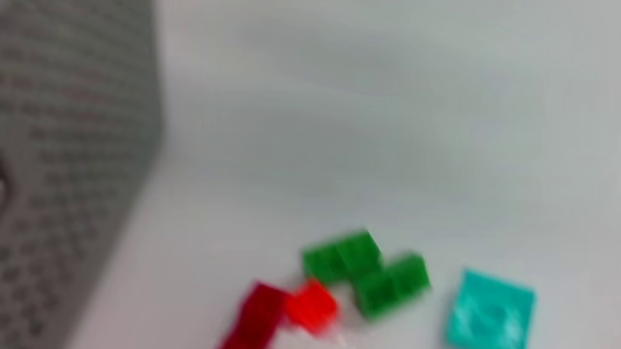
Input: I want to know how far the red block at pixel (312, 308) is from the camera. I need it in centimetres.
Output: 28.3 cm
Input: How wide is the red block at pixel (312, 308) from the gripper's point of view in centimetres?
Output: 1.7 cm
